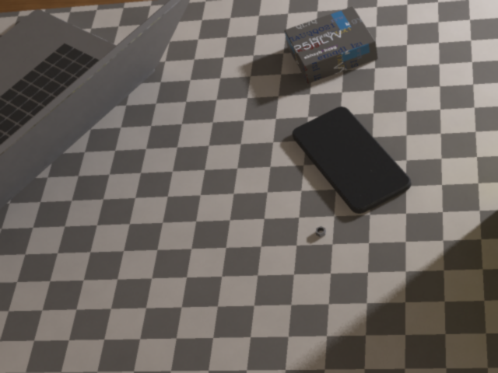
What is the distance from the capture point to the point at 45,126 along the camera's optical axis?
42.71 inches

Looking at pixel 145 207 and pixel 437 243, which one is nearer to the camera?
pixel 437 243

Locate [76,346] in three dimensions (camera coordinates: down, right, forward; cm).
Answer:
(15.9, -17.0, 107.9)

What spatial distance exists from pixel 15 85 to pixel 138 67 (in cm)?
19.2

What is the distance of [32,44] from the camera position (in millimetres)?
1393

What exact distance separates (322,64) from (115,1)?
1.657 m

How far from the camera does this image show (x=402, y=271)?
106.9cm

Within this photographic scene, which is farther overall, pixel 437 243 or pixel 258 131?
pixel 258 131

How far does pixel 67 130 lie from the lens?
1.193 metres

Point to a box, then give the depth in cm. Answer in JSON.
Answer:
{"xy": [331, 44], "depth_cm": 126.6}

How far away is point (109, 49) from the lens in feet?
4.457

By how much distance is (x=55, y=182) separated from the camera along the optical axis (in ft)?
4.059

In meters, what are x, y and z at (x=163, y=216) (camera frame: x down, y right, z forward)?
(0.032, -0.092, 1.173)

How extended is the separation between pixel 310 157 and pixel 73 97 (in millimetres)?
267

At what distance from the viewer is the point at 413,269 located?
1068mm

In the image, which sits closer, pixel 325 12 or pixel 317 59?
pixel 317 59

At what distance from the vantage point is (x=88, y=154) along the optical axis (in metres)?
1.258

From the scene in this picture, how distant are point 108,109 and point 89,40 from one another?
13.1cm
